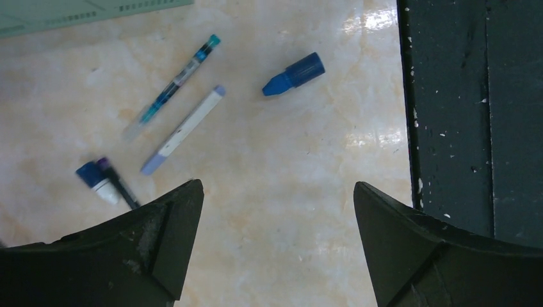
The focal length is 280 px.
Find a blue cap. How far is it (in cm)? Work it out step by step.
Location: (295, 73)
Opposite edges: (262, 92), (321, 61)
Apparent span = √((321 - 262)² + (92 - 61)²) = 67 px
Physical span ≈ 5.8 cm
Distance from the camera = focal length × physical span / apparent span = 280 × 5.8 / 67 = 24.2 cm
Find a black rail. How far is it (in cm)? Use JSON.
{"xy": [467, 128], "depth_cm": 24.7}
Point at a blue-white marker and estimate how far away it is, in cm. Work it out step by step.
Location: (97, 180)
Opposite edges: (83, 165), (117, 202)
Apparent span = √((117 - 83)² + (202 - 165)²) = 50 px
Physical span ≈ 5.1 cm
Distance from the camera = focal length × physical span / apparent span = 280 × 5.1 / 50 = 28.6 cm
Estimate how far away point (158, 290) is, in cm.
9.6
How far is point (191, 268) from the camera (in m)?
0.305
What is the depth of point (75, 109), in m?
0.295
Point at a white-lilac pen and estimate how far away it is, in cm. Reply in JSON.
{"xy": [186, 128], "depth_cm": 27.4}
